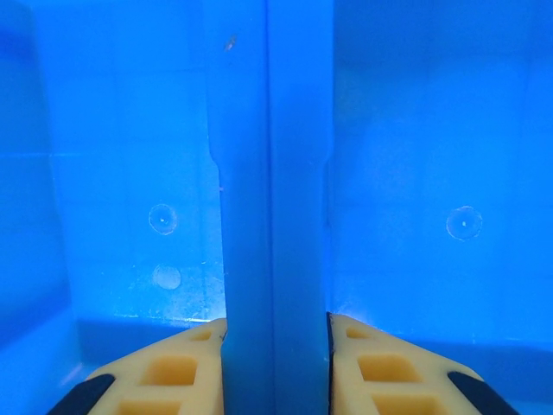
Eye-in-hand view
what depth is point x=457, y=118 at
10.3 cm
Can you estimate how far point x=489, y=65 is from point x=457, y=118?
1.7 cm
Is the separation between point x=346, y=85 and the camera under 6.1 cm?
No
From point x=184, y=92, how far is point x=339, y=113?
5.1 cm
how about point x=489, y=65, is it farther than 5.9 cm from the camera
Yes
Range to point x=184, y=92?
11.2 cm
Range to point x=339, y=113?
10.7 cm
What's the depth to point x=136, y=114?
11.6 cm
